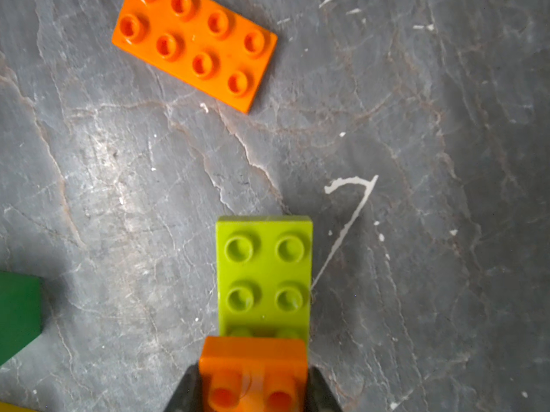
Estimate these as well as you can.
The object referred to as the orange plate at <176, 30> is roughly 0.063 m long.
